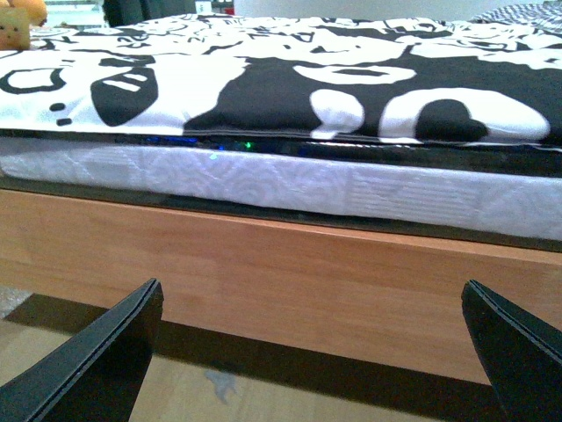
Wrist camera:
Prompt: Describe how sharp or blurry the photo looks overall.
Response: Slightly soft and blurry

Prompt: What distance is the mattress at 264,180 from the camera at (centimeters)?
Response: 30.5cm

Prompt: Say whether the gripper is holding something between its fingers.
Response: No, it's empty.

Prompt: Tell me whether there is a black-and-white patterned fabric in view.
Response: Yes, a black-and-white patterned fabric covers the top of the bed.

